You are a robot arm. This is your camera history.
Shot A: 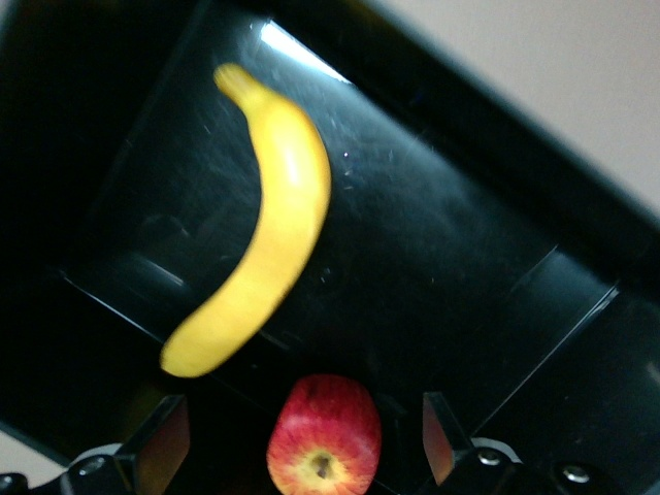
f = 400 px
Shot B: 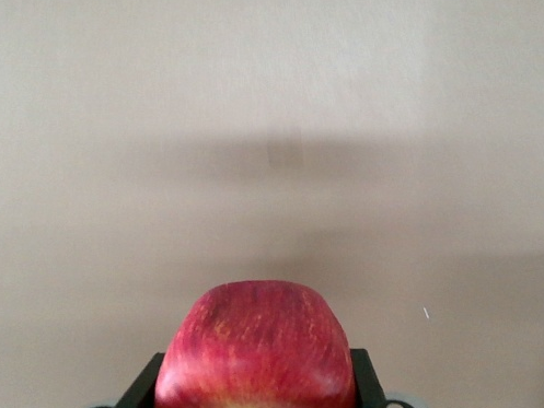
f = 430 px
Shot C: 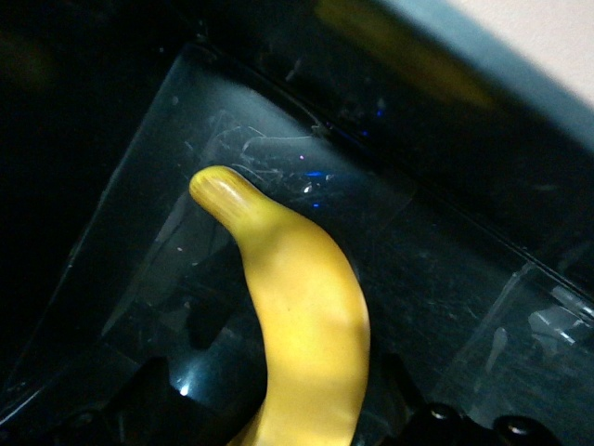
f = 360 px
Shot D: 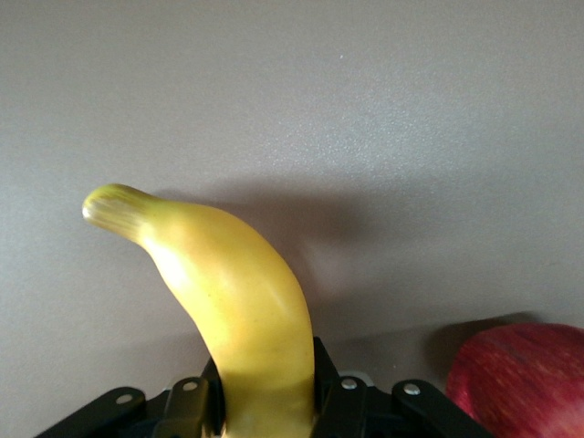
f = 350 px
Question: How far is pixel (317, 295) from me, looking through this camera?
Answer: 15.9 cm.

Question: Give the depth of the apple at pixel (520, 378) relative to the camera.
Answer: 11.0 cm.

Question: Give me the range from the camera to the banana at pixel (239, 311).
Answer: 10.8 cm.

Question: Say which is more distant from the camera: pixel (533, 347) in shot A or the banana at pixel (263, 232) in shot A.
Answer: Pixel (533, 347) in shot A.

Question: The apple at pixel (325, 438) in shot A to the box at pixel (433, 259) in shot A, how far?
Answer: 12.1 cm.

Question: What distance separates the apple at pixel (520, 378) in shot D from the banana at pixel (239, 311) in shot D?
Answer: 9.1 cm.

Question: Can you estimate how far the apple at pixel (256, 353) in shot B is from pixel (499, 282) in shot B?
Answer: 24.9 cm.

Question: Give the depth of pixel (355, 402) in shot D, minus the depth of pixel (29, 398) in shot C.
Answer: -6.6 cm.

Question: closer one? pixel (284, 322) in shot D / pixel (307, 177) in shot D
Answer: Pixel (284, 322) in shot D.

